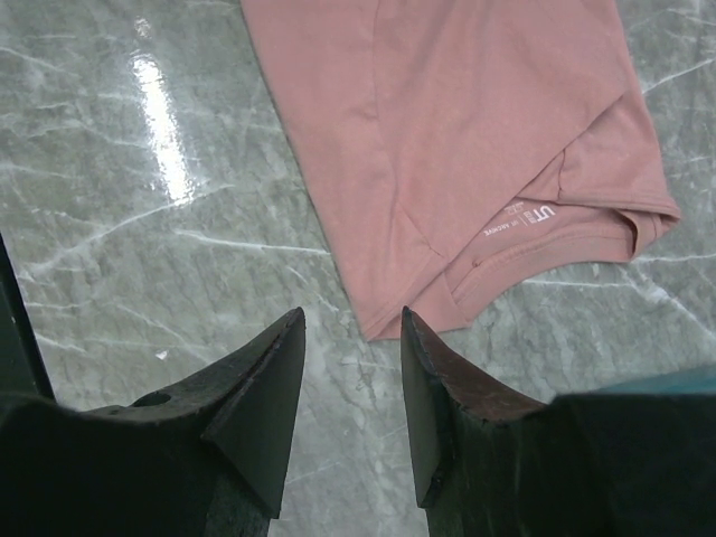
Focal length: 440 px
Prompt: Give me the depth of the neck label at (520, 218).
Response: Estimated at 31.2 cm.

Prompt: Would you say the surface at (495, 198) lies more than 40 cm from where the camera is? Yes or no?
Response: No

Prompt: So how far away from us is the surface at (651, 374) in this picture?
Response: 33.7 cm.

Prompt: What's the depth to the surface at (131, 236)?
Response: That's 28.6 cm.

